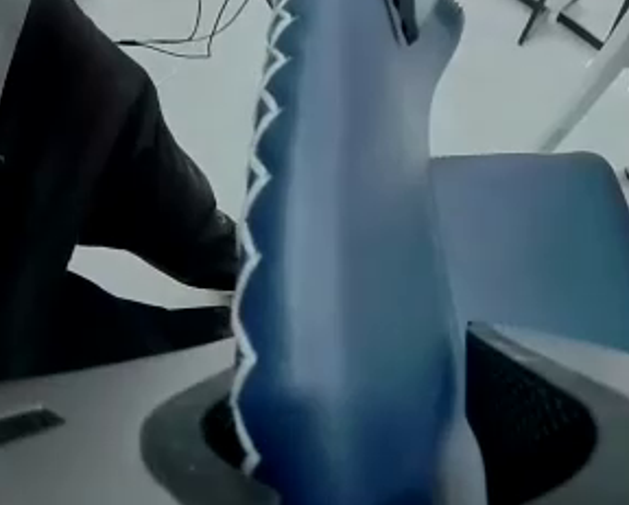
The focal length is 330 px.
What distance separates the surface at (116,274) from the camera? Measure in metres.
Maybe 1.023 m.

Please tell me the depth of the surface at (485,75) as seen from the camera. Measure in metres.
0.985 m from the camera.

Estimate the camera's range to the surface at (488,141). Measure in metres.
Looks like 0.927 m.

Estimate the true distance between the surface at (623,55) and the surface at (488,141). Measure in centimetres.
That's roughly 60.6 cm.

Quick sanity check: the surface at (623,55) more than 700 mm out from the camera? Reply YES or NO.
NO

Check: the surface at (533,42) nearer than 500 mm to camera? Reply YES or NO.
NO

